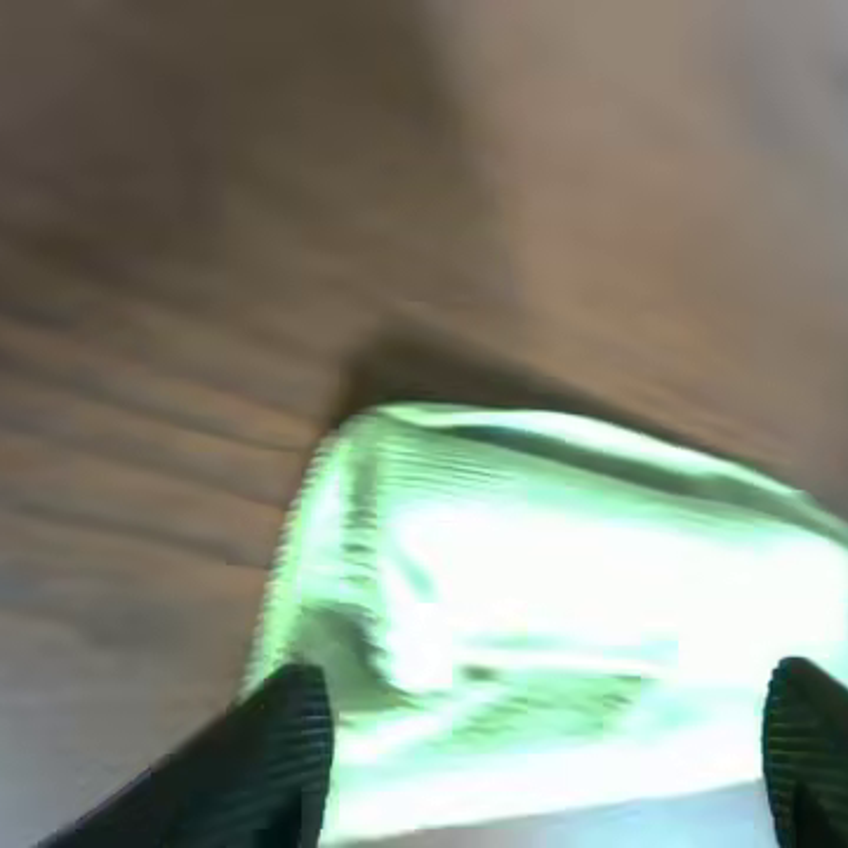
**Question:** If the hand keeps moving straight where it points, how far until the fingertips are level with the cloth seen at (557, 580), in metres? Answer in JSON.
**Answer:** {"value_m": 0.106}

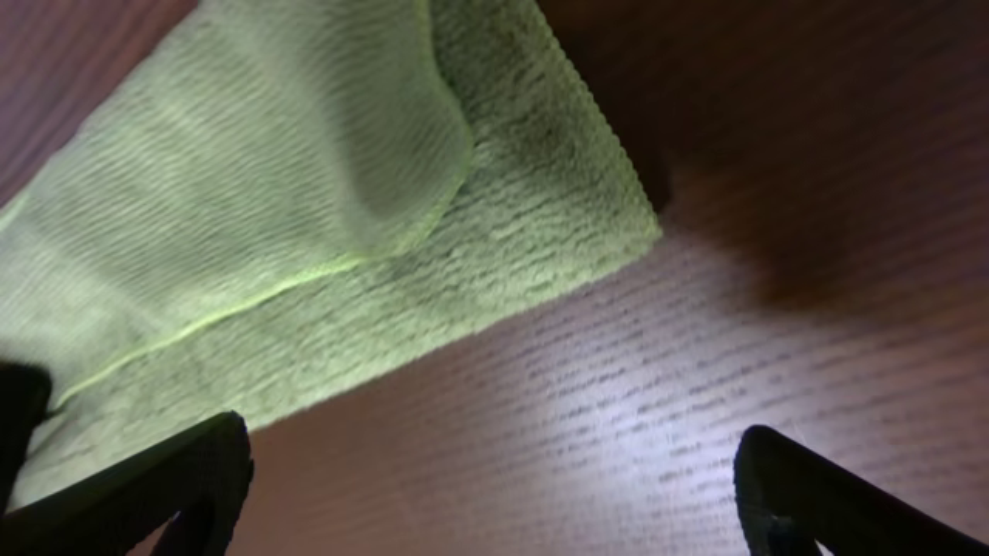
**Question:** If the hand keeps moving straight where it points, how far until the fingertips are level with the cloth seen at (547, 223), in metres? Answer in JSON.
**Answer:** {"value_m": 0.045}

